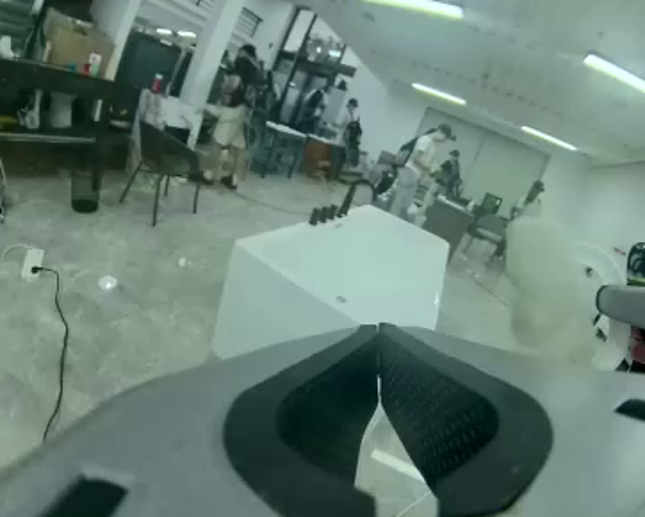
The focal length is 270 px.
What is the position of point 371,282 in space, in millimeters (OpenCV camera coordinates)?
(358, 184, 2005)

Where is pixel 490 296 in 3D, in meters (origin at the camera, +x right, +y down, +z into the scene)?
(1.848, 0.505, 2.713)

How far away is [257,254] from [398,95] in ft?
15.898

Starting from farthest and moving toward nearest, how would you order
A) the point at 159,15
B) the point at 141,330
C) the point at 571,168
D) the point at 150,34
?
the point at 159,15, the point at 571,168, the point at 150,34, the point at 141,330

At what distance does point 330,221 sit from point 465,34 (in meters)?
3.168

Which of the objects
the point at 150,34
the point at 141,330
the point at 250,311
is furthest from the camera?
the point at 150,34

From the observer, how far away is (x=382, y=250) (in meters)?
2.020

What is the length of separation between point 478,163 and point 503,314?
320.0cm

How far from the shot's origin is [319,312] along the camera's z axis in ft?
2.840

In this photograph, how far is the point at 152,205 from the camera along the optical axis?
2.020 meters

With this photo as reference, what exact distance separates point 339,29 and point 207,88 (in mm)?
2594

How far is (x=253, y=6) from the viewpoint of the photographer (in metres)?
5.313

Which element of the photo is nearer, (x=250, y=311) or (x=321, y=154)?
(x=250, y=311)

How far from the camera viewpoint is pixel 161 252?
163.9 centimetres

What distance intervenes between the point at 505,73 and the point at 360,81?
282.0 centimetres

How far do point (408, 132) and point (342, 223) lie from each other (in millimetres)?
3812

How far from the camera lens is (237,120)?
2566mm

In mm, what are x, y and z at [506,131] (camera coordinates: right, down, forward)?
(3373, -2238, 3839)

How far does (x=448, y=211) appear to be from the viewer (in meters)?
2.719

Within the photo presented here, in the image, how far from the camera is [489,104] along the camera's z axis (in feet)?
11.996

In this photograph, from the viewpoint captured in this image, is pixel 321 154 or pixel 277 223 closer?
pixel 277 223

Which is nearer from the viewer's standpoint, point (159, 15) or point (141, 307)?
point (141, 307)

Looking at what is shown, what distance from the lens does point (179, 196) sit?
2.333 metres
